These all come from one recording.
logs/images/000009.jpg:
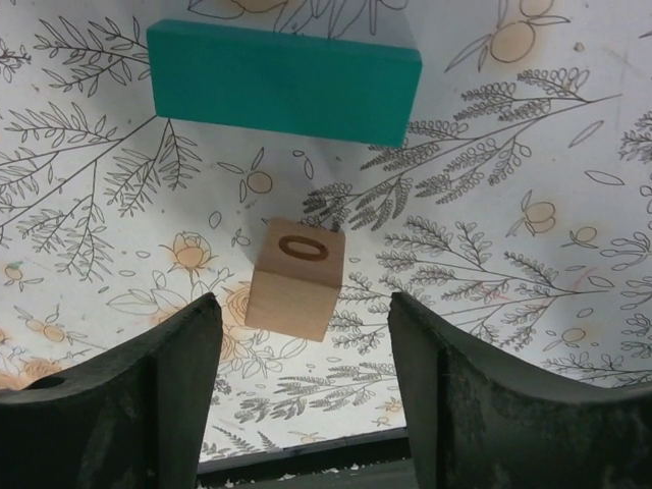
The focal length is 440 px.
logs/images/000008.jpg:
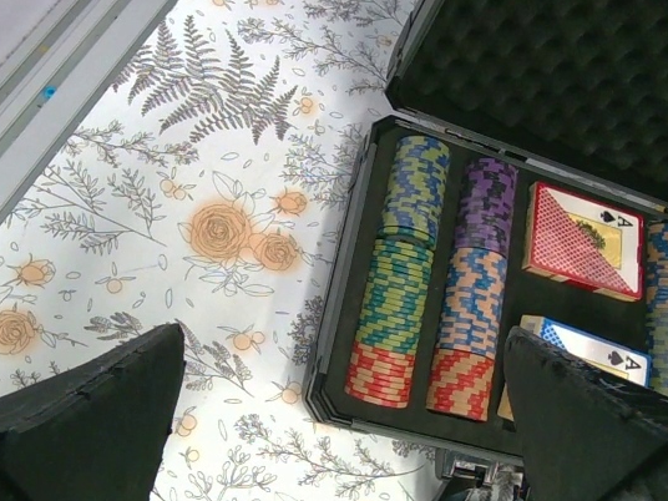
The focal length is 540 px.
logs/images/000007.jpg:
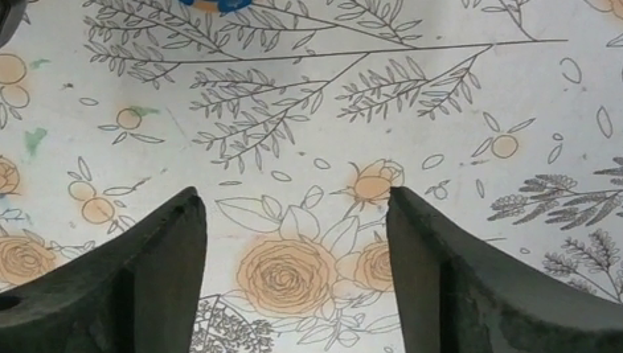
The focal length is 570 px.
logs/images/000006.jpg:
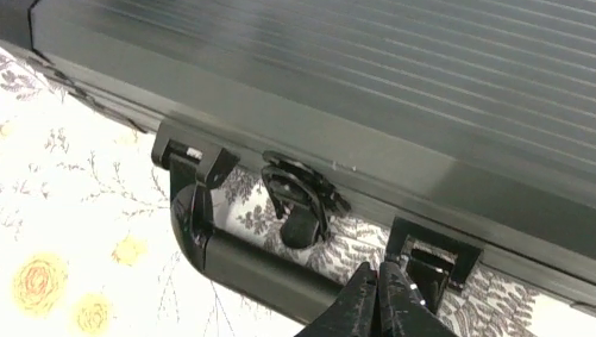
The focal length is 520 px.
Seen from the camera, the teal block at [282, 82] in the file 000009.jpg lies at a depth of 124 millimetres.
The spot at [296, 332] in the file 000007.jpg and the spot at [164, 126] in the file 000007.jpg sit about 108 millimetres from each other.
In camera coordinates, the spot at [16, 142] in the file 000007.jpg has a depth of 200 millimetres.
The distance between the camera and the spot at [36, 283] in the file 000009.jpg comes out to 200 millimetres.
